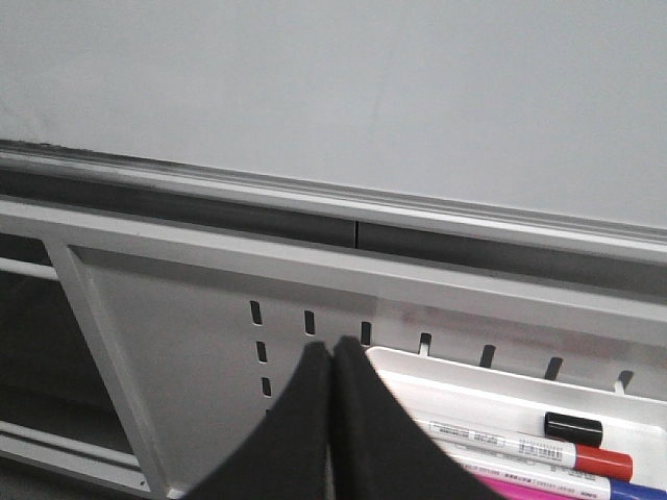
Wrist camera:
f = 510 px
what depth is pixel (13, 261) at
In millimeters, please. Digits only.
392
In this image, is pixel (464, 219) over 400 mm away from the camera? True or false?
false
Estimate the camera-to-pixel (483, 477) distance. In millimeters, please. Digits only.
293
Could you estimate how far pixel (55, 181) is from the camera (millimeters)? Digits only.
328
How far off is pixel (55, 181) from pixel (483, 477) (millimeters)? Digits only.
316
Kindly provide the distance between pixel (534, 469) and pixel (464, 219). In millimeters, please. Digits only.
153
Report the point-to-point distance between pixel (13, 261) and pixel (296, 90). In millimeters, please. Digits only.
284
